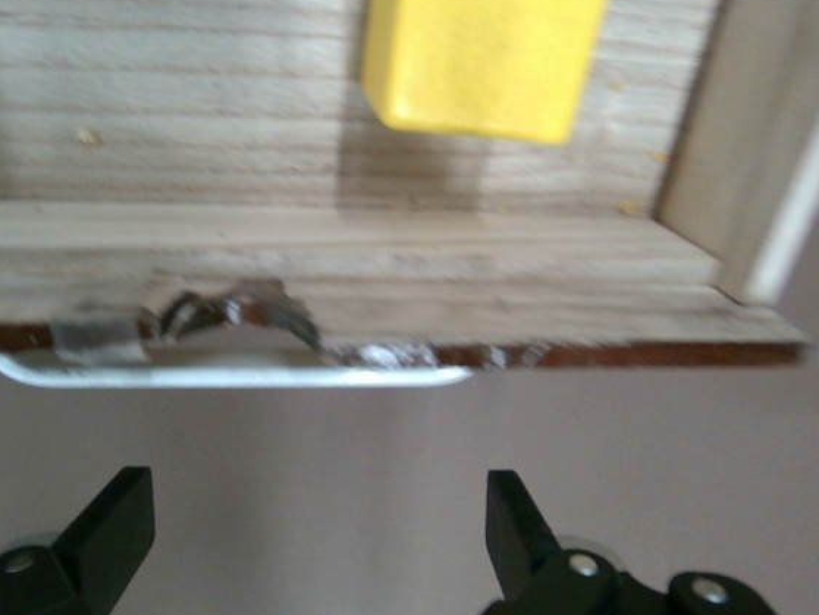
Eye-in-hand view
Tell me how to nudge the arm so it's aiming right at the white bar handle at pixel (x=225, y=367). Give it in cm.
Slide 3.0 centimeters to the left and 3.6 centimeters up.

Ignoring left-right and up-down, how far ahead of the fingers along the approach axis is the white bar handle at pixel (x=225, y=367)? Give it in cm.
Around 1.7 centimeters forward.

